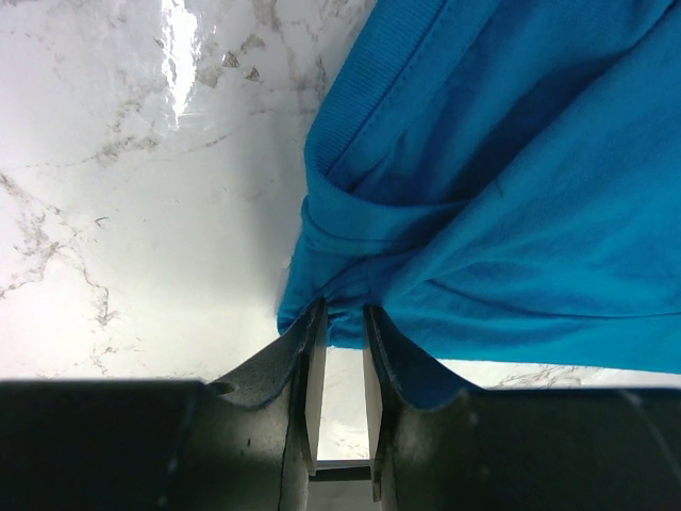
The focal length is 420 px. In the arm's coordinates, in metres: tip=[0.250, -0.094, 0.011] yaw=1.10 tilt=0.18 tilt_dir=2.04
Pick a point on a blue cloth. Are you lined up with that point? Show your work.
Blue cloth: pixel (493, 149)
Spot straight below the gripper: (341, 309)
Gap right in the image: about 0.043 m
Gap up in the image: about 0.059 m
Image right, in the arm's axes = (cos(yaw), sin(yaw)) = (cos(1.10), sin(1.10)) = (0.454, 0.891)
Image up, in the arm's axes = (-sin(yaw), cos(yaw)) = (-0.891, 0.454)
Move = gap right * image right + gap up * image up = 0.043 * (0.454, 0.891) + 0.059 * (-0.891, 0.454) = (-0.033, 0.065) m
New position = tip + move = (0.250, -0.094) + (-0.033, 0.065) = (0.217, -0.029) m
Length of the move = sqrt((-0.033)^2 + 0.065^2) = 0.073 m
Lined up (within 0.02 m)? 0.073 >= 0.02, so no
